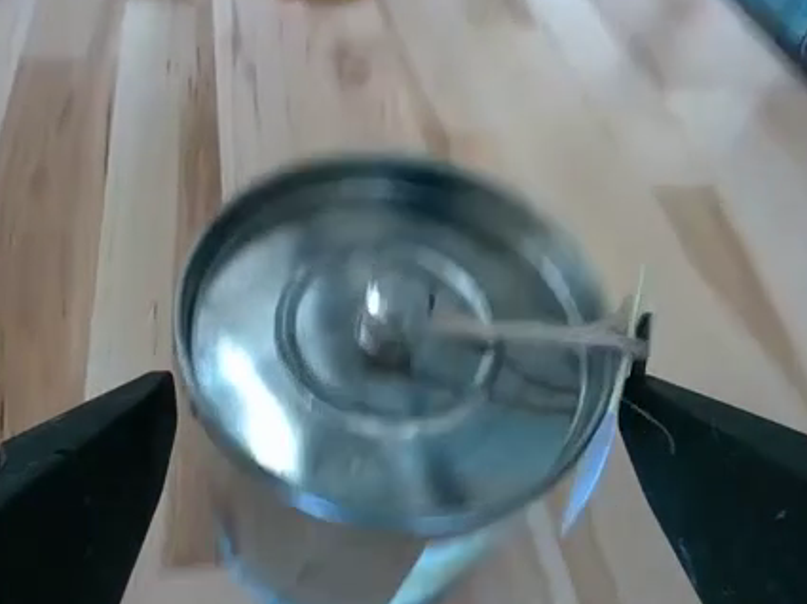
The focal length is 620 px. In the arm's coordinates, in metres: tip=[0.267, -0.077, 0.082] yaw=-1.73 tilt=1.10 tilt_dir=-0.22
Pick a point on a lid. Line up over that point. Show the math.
Lid: at (285, 333)
Where the gripper would land: (402, 415)
Offset right in the image ≈ -0.022 m
Offset up in the image ≈ 0.005 m
Image right, in the arm's axes = (cos(yaw), sin(yaw)) = (cos(-1.73), sin(-1.73)) = (-0.159, -0.987)
Image up, in the arm's axes = (-sin(yaw), cos(yaw)) = (0.987, -0.159)
Move = offset right * image right + offset up * image up = -0.022 * (-0.159, -0.987) + 0.005 * (0.987, -0.159) = (0.008, 0.021) m
New position = tip + move = (0.267, -0.077) + (0.008, 0.021) = (0.275, -0.056) m
Distance to move = sqrt(0.008^2 + 0.021^2) = 0.022 m
Lined up before the move (within 0.02 m)? 0.022 >= 0.02, so no
